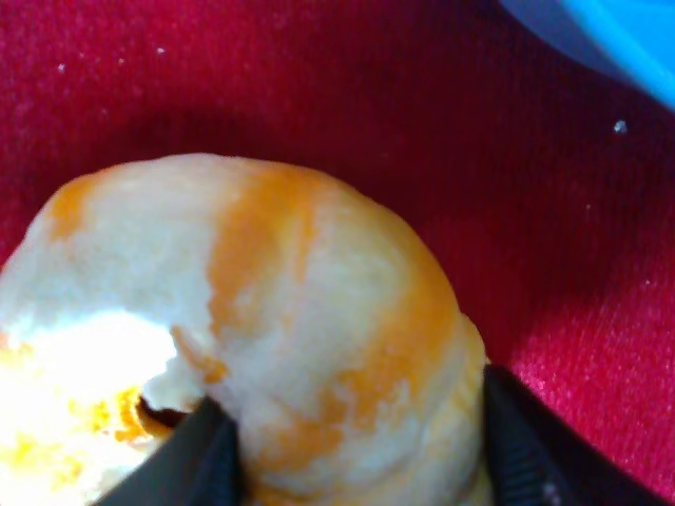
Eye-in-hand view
What depth does the camera see the surface at <58, 481> at?
It's roughly 10.5 cm from the lens.
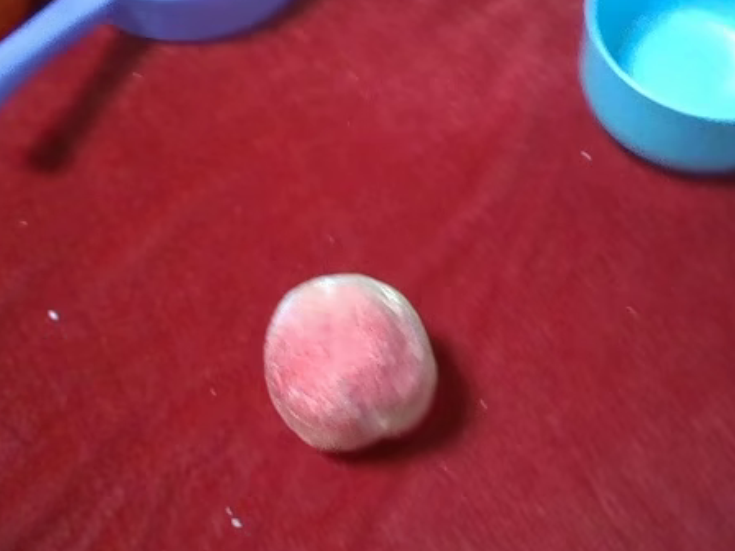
What depth does the camera see the peach at <348, 361> at?
It's roughly 37.0 cm from the lens.
